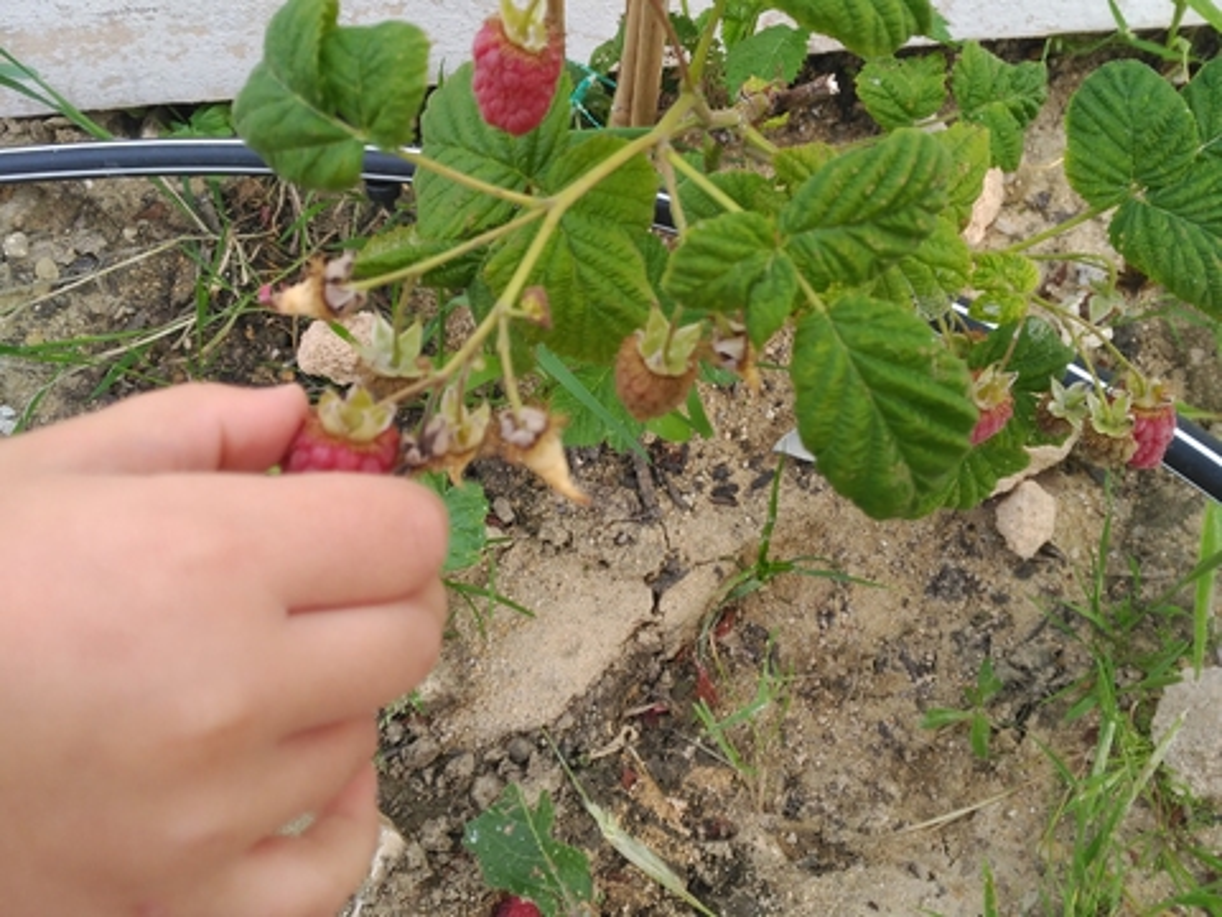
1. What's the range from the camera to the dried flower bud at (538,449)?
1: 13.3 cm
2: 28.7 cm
2
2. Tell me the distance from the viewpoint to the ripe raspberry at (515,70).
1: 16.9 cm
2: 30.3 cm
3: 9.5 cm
2
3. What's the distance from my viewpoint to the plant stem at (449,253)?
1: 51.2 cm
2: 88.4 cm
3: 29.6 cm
3
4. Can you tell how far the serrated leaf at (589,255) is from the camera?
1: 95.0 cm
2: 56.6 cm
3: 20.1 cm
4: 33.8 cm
4
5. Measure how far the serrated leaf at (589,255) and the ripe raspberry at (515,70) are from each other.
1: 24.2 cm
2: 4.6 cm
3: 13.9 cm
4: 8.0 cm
2
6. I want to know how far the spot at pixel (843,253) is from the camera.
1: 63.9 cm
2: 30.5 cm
2
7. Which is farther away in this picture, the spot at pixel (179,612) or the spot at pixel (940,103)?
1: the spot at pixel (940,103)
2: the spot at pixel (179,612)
1
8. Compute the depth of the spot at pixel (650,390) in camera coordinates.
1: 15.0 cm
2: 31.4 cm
2
